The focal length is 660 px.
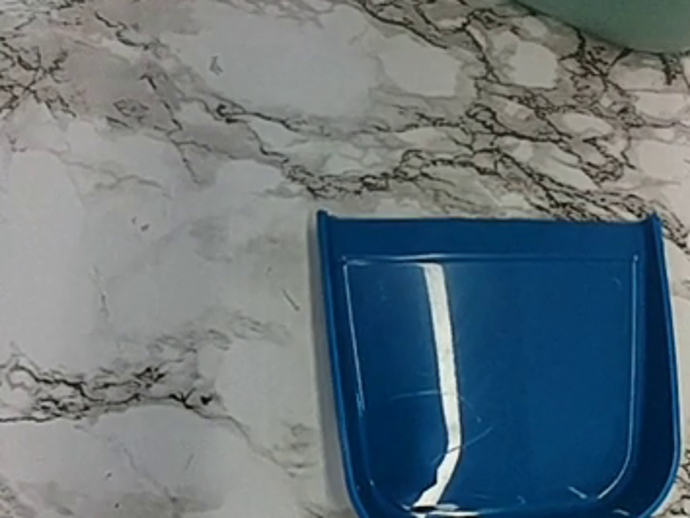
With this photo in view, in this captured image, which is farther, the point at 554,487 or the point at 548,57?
the point at 548,57

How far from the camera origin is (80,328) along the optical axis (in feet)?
0.715

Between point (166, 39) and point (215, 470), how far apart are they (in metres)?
0.158

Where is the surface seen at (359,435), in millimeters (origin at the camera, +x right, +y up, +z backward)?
(4, -58, -211)

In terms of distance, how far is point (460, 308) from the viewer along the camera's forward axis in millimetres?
222

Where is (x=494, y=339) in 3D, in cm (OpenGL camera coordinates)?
(5.1, -2.8, -22.1)

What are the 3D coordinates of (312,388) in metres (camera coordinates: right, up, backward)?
(-0.011, -0.043, -0.218)

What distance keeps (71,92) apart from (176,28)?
47 millimetres

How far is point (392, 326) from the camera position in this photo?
0.719 feet

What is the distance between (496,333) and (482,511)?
0.062m

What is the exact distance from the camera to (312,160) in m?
0.233

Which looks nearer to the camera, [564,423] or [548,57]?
[564,423]

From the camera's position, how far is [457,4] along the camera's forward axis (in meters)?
0.248

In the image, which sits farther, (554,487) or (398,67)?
(398,67)

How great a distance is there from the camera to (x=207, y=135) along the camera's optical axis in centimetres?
23.3

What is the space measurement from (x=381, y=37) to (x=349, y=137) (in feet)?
0.142

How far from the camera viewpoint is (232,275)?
0.224 metres

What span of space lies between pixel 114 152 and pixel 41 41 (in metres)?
0.061

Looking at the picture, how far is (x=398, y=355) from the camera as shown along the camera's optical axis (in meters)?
0.218

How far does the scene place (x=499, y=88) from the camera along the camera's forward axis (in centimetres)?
24.2
